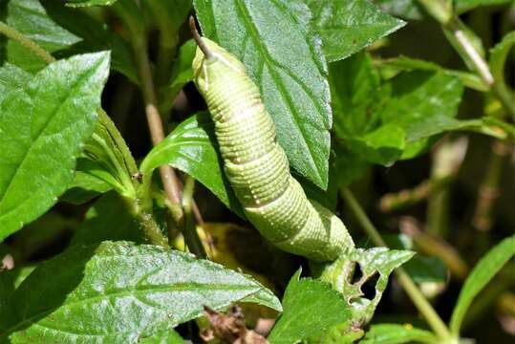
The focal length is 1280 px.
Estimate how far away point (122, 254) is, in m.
0.25
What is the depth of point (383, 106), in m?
0.32
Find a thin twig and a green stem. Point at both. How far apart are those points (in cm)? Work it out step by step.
Thin twig: pixel (156, 122), depth: about 28.2 cm
Green stem: pixel (398, 272), depth: about 31.3 cm
Difference in the image plane: about 6.7 cm
Depth difference = 31.3 - 28.2 = 3.1 cm
Distance = sqrt(difference in the image plane^2 + depth difference^2) = sqrt(6.7^2 + 3.1^2) = 7.4 cm
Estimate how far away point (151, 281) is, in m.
0.24
